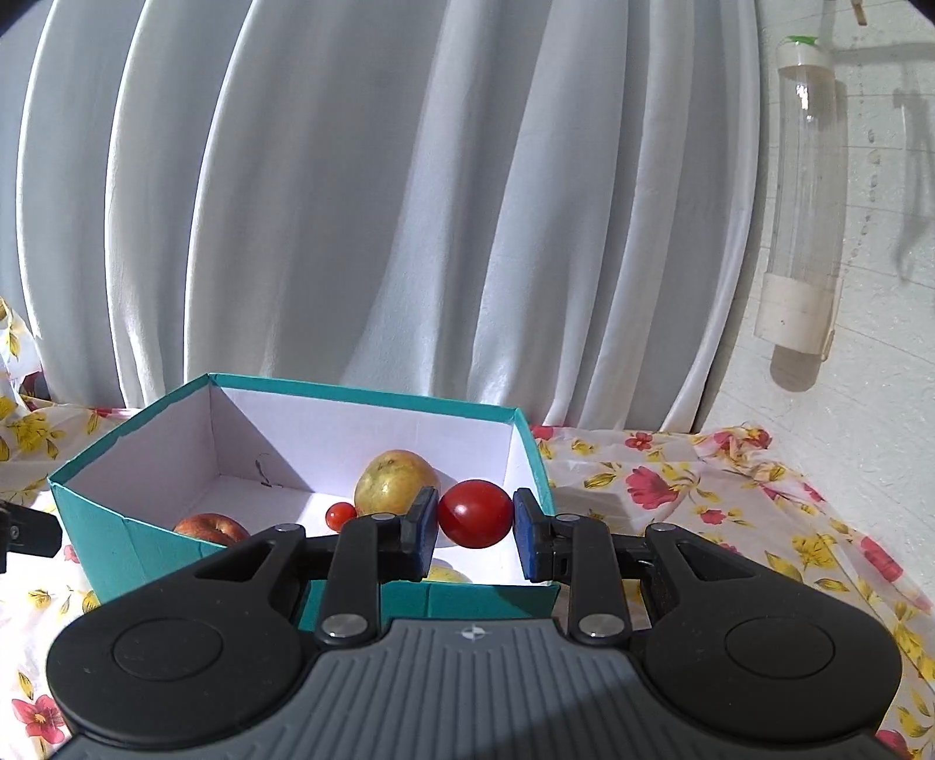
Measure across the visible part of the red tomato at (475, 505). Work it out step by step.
Actual size ≈ 2.2 cm
Edge pixels: (475, 479), (475, 549)
Size in pixels = 549 - 479 = 70 px
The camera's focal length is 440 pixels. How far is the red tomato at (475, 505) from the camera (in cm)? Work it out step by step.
Depth = focal length · actual size / size in pixels = 440 · 2.2 / 70 = 13.8 cm
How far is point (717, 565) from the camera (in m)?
0.071
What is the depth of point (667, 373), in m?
0.596
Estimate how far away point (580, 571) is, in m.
0.073
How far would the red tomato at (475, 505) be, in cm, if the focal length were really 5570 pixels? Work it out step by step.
Depth = focal length · actual size / size in pixels = 5570 · 2.2 / 70 = 175.1 cm
